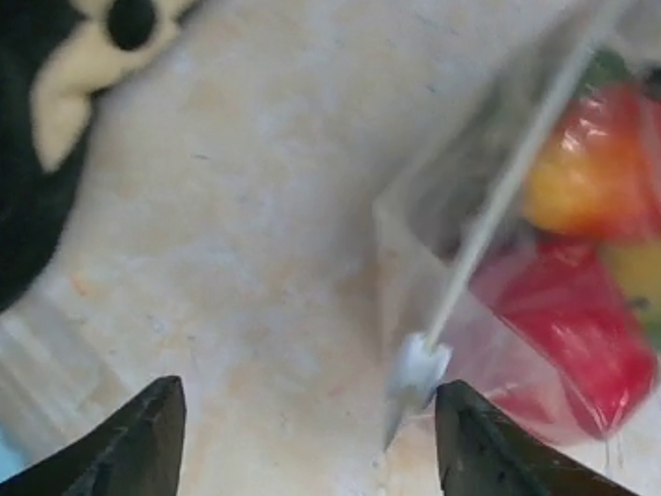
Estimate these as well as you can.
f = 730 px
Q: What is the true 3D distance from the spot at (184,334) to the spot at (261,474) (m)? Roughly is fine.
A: About 0.08 metres
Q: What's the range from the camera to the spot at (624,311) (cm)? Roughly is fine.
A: About 25 centimetres
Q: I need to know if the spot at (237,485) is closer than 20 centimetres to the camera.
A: No
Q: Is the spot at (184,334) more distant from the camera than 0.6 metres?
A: No
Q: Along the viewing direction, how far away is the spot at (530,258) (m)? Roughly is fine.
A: About 0.25 metres
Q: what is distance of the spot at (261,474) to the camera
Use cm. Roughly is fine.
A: About 35 centimetres
